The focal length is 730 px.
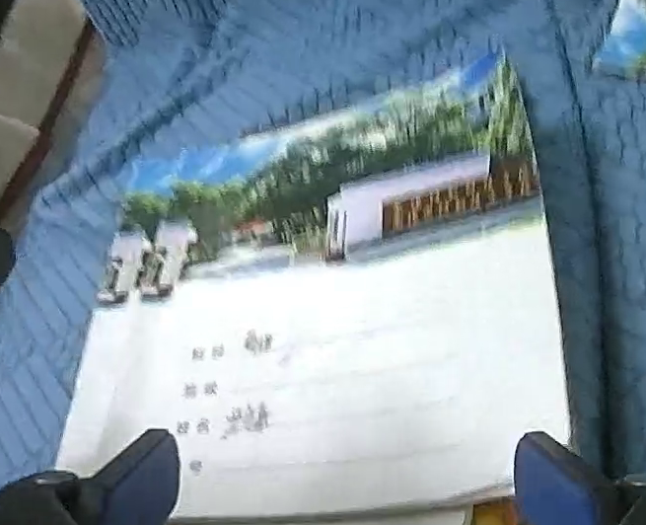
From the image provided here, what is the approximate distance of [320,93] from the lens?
41.1cm

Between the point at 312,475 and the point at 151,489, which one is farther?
the point at 312,475

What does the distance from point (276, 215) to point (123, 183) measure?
6.97 inches

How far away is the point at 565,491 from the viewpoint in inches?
4.12

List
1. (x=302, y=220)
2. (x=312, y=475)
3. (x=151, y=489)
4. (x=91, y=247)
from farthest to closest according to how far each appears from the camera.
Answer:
(x=91, y=247)
(x=302, y=220)
(x=312, y=475)
(x=151, y=489)

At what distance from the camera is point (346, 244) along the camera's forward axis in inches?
11.24

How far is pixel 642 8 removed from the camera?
1.168 ft

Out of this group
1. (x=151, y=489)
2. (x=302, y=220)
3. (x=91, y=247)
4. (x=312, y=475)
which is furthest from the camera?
(x=91, y=247)

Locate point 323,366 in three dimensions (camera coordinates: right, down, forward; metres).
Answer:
(0.000, 0.036, 0.256)

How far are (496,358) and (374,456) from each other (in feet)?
0.16

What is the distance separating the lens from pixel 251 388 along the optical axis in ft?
0.87

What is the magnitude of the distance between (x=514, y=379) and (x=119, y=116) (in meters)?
0.38

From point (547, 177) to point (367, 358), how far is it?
0.423ft

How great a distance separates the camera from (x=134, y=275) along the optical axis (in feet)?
1.07

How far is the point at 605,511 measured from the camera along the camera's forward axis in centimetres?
9.3

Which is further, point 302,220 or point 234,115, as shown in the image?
point 234,115

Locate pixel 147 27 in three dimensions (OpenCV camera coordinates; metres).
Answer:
(-0.131, -0.175, 0.520)

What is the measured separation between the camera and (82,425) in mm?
291

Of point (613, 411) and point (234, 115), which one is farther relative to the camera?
point (234, 115)

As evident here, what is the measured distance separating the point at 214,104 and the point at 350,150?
7.08 inches

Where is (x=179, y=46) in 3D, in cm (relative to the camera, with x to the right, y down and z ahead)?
(-10.4, -15.5, 51.1)

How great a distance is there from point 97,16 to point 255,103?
178mm

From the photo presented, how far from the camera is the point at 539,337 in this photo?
22.2cm
